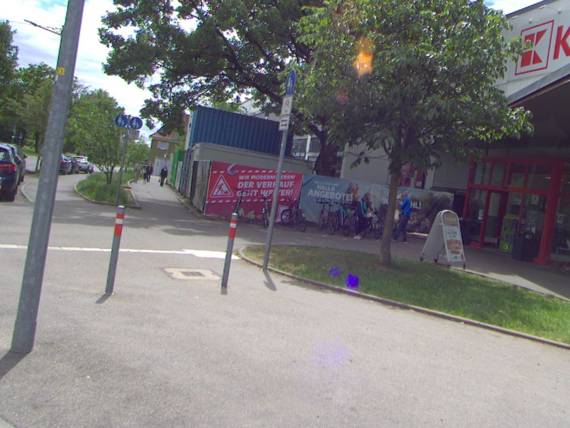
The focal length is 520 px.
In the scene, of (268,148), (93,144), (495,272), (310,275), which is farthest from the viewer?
(268,148)

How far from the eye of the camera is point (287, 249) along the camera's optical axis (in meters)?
12.2

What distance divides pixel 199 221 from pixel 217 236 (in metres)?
4.28

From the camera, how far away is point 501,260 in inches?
666

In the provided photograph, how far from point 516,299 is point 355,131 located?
4473 millimetres

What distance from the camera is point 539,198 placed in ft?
57.8

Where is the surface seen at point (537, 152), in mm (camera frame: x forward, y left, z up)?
(20417, -10372, 2391)

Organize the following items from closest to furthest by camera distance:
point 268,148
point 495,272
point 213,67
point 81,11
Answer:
point 81,11 → point 495,272 → point 213,67 → point 268,148

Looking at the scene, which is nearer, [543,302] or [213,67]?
[543,302]

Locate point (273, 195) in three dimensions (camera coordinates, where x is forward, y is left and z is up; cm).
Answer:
(1974, 39, 68)

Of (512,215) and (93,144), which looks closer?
(512,215)

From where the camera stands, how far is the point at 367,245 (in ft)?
53.7

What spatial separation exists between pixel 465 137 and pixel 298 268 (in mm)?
5010

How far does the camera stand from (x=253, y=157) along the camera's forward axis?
89.9ft

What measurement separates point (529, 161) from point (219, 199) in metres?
11.4

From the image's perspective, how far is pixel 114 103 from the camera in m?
23.2

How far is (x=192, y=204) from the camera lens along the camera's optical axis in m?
24.3

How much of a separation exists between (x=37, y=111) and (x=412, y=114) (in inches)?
1203

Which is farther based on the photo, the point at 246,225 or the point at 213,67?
the point at 213,67

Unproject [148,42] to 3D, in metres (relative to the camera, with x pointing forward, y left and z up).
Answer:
(22.50, 5.75, 7.02)

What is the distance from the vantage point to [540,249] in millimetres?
17241

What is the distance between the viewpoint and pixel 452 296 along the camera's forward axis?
7723 millimetres

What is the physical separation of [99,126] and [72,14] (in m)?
19.9
